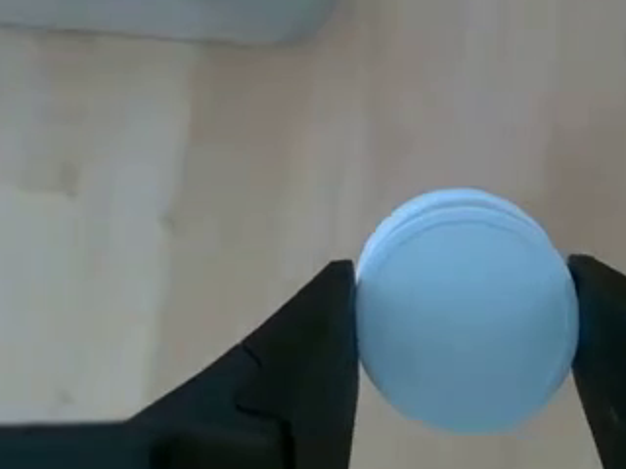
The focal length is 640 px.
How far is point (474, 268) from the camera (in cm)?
9.8
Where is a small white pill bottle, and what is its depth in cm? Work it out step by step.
Location: (464, 313)
Edge pixels: (466, 188), (466, 432)
Size in pixels = 432 - 188 = 244 px
Actual size: about 3.8 cm
Distance = focal length * actual size / size in pixels = 640 * 3.8 / 244 = 10.0 cm
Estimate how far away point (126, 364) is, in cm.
24.8
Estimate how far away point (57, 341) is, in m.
0.255
